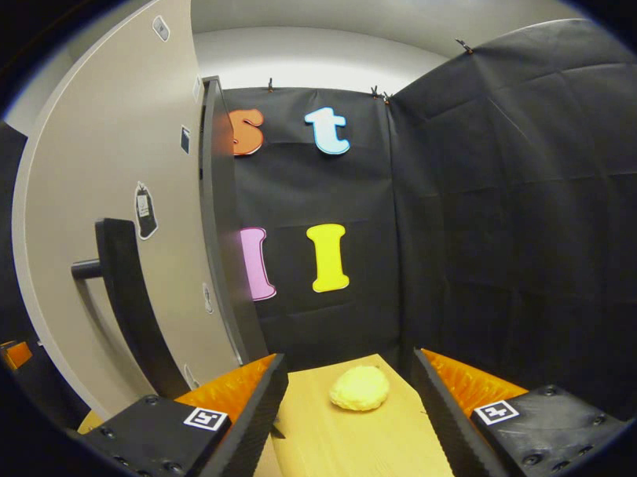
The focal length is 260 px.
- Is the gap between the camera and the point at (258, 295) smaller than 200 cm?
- yes
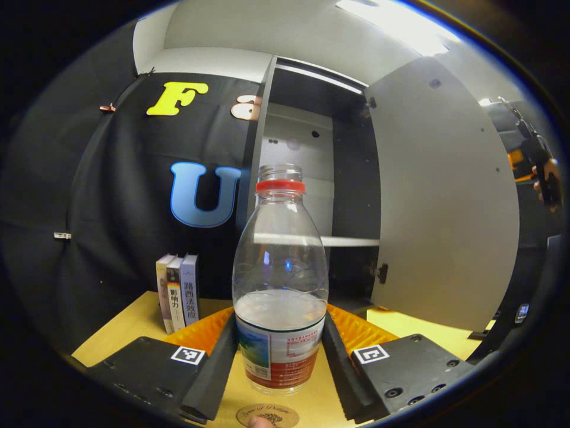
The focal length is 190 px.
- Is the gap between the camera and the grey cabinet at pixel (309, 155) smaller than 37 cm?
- no
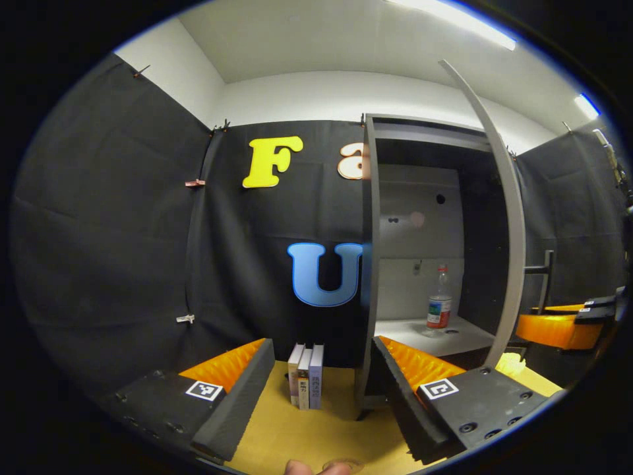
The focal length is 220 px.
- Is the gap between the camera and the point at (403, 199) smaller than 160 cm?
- yes
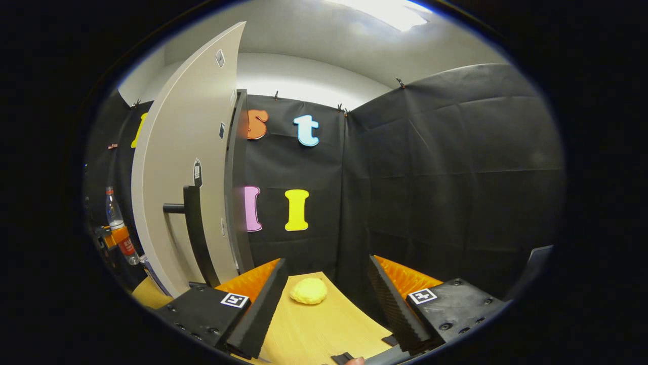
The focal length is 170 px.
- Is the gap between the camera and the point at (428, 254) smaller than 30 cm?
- no
